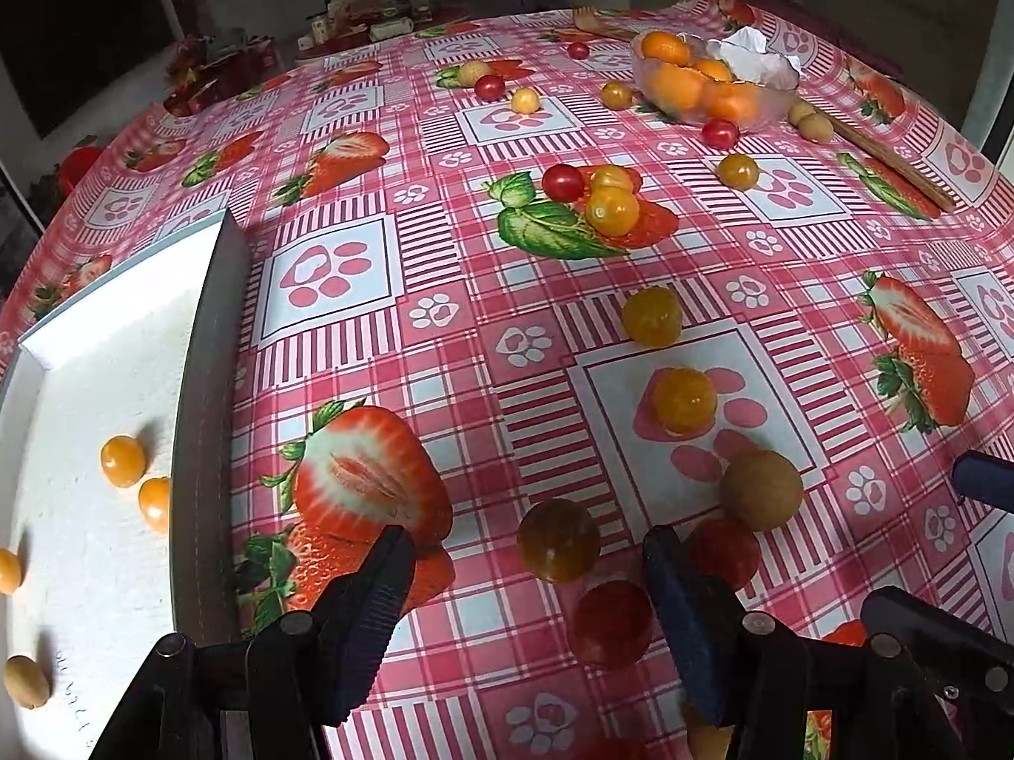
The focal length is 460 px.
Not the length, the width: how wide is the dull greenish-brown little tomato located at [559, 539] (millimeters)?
Approximately 22 mm.
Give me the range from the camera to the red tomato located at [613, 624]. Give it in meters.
Approximately 0.106 m.
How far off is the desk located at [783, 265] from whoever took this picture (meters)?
Approximately 0.180 m.
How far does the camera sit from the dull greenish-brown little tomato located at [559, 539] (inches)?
Approximately 4.5 in.
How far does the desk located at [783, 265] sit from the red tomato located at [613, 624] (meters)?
Approximately 0.173 m.
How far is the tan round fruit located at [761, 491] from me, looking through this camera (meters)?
Approximately 0.112 m.
